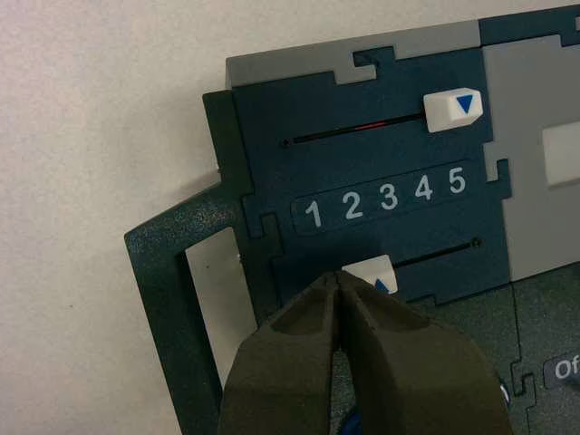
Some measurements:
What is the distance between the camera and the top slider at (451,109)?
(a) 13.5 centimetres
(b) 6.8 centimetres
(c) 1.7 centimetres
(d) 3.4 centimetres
a
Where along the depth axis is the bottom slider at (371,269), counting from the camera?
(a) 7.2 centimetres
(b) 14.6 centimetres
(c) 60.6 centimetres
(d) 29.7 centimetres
b
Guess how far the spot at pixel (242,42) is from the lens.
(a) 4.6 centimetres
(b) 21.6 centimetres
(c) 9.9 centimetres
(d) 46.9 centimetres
b
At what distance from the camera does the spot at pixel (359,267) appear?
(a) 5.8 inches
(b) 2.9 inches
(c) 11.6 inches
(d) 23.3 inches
a
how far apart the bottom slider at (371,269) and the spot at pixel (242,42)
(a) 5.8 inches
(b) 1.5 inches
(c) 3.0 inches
a
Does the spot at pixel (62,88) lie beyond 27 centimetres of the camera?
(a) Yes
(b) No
b
